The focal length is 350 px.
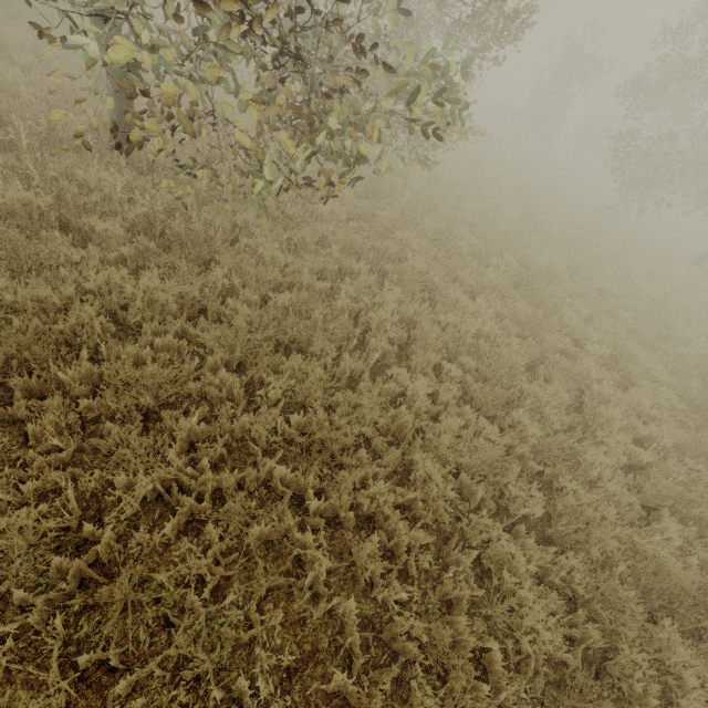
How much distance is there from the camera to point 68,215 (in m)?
5.19

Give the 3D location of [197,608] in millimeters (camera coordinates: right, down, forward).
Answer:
(-1213, 1977, 2744)

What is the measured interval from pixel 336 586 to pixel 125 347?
3.38 m

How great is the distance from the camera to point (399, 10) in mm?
3930

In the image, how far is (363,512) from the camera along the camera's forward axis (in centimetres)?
371

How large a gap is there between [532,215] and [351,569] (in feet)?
43.6

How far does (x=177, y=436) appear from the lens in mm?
3600

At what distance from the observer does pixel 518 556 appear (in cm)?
358

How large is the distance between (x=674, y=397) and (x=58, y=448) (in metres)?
9.43

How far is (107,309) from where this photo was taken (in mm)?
4652

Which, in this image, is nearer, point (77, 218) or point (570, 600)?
point (570, 600)

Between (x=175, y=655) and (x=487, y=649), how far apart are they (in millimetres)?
2670

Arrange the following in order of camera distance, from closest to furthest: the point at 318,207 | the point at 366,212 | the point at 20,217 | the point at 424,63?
1. the point at 424,63
2. the point at 20,217
3. the point at 318,207
4. the point at 366,212

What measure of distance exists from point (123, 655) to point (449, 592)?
2678mm

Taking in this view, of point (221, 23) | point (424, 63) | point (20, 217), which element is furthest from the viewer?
point (20, 217)

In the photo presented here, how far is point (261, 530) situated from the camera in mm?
3193

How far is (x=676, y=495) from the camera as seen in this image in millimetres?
5023

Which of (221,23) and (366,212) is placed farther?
(366,212)

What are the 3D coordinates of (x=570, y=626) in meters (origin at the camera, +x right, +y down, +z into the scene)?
(2.18, 2.75, 3.57)

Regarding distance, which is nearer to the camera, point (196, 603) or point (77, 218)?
point (196, 603)

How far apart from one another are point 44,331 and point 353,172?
12.9 feet

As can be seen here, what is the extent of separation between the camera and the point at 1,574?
2652 millimetres

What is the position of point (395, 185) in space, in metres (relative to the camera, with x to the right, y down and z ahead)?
(1.34, -5.44, 11.41)
